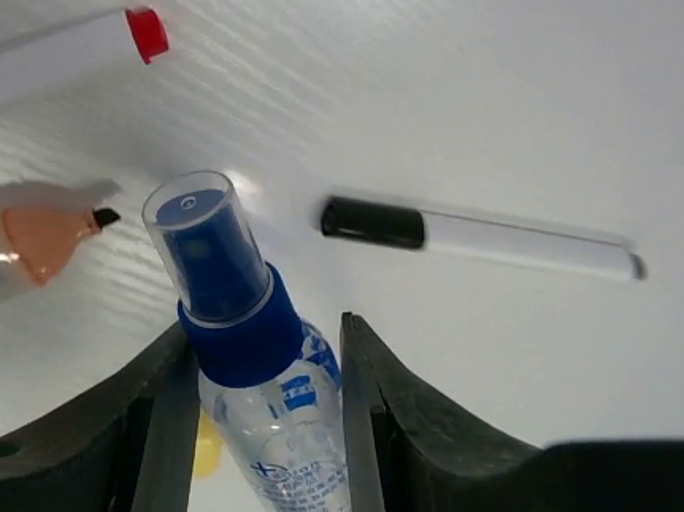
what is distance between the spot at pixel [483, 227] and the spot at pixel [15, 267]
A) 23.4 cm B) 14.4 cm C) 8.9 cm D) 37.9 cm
B) 14.4 cm
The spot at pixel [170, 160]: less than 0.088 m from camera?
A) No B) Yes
A) No
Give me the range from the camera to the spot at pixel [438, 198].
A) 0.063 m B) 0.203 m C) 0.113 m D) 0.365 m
B) 0.203 m
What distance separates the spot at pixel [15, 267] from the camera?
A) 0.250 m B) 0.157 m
B) 0.157 m
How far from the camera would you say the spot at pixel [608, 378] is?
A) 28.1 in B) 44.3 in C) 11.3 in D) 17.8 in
C) 11.3 in
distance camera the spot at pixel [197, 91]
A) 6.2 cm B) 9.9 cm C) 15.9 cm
C) 15.9 cm
